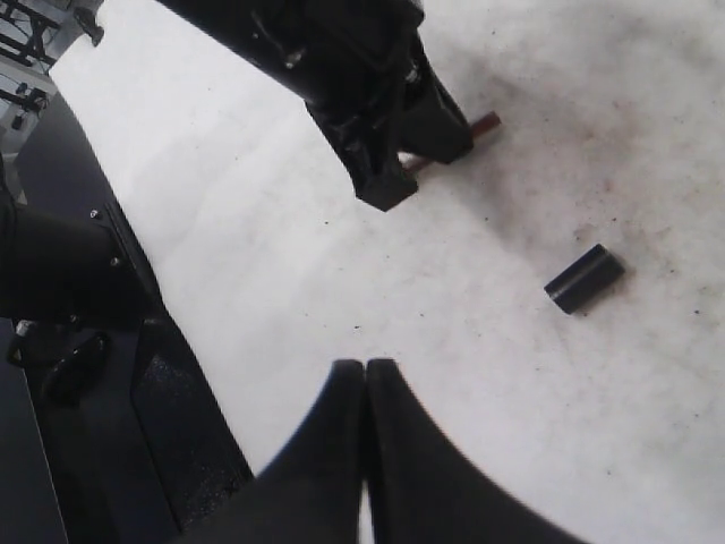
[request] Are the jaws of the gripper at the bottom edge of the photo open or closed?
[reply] They look closed.
[request] What's the camera's distance to the spot near <583, 278> (inches)? Round it. Answer in JSON.
[reply] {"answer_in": 10}
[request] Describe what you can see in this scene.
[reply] A pale, speckled work surface fills most of the view, with a short black cylinder lying on it. Near the top, a black robotic gripper is at a reddish-brown stick-like object. More dark equipment is visible on the left, and the dark tips of another gripper point in from the bottom edge.
[request] Less than 8in between the lens and pixel <27, 415>? Answer in JSON.
[reply] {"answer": false}
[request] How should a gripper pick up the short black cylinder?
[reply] Close the jaws gently across its curved sides so that it doesn't roll away.
